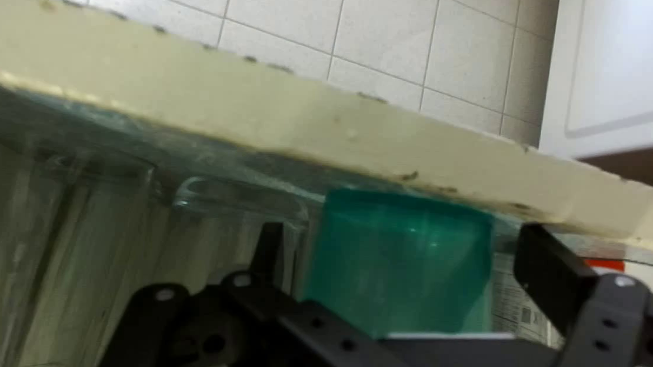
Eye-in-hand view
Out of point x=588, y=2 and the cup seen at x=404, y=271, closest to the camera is the cup seen at x=404, y=271.
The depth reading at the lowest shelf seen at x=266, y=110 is 0.106 m.
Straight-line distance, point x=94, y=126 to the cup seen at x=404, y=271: 0.102 m.
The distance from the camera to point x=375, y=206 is 0.140 m.
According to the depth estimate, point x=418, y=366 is 0.087 m from the camera.
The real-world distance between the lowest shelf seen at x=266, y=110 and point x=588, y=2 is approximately 0.473 m.
